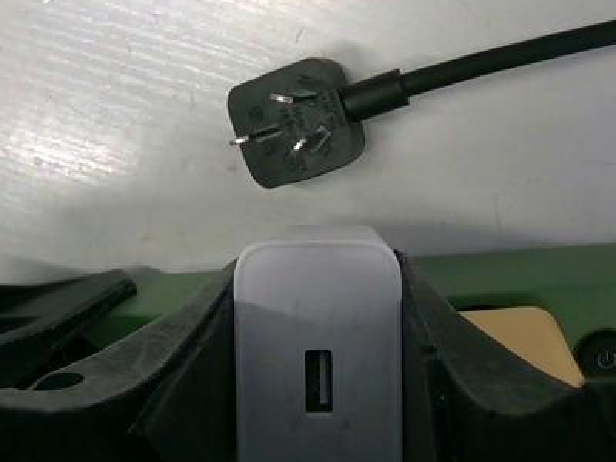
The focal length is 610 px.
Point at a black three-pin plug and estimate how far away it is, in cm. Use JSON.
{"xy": [297, 123], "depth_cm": 18.1}
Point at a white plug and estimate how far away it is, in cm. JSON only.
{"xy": [314, 401], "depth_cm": 11.4}
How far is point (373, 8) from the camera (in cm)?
18.9
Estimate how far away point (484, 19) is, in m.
0.19
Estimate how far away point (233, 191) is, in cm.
20.7
